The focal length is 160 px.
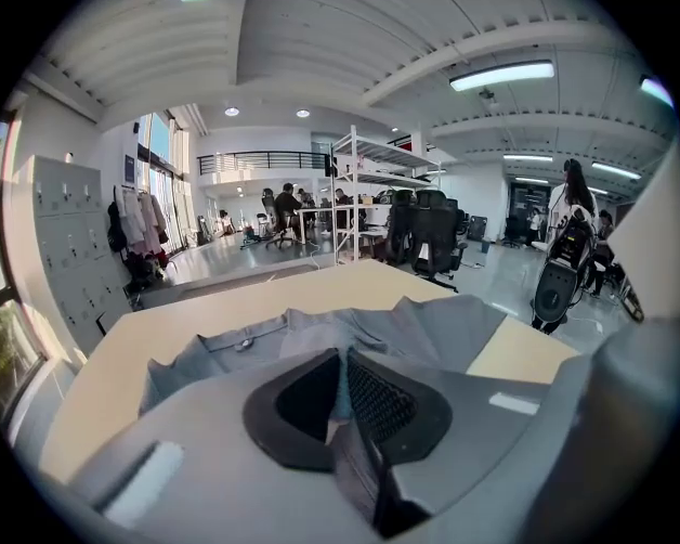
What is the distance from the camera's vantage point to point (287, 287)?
481 millimetres

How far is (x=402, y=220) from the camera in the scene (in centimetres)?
164.9

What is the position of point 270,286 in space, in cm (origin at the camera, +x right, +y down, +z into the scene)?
(-21.9, 4.6, 48.9)

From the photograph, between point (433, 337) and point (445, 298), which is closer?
point (433, 337)

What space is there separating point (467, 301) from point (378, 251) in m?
1.62

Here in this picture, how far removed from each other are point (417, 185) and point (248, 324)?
323.4 cm

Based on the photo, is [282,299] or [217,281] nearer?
[282,299]

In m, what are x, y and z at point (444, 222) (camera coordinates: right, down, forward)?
(0.932, -0.441, 1.287)

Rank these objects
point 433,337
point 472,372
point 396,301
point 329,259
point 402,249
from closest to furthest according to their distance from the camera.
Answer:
point 472,372 < point 433,337 < point 396,301 < point 402,249 < point 329,259

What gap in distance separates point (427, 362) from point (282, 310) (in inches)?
12.27

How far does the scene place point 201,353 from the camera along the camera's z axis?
8.41 inches

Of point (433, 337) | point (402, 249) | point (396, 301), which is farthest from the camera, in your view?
point (402, 249)

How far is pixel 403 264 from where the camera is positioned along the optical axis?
1.94 m

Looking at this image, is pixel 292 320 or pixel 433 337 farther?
pixel 292 320

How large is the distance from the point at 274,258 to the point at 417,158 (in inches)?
114.06

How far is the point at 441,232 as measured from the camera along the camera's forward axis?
1.36 m

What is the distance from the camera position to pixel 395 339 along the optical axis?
0.26 meters

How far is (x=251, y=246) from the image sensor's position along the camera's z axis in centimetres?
357.1

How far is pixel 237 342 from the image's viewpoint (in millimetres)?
258

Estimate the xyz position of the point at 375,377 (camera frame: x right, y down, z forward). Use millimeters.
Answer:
(19, 56, 77)

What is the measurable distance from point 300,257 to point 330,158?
62.14 inches

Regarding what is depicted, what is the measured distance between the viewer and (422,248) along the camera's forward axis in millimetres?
1558

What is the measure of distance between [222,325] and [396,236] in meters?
1.76
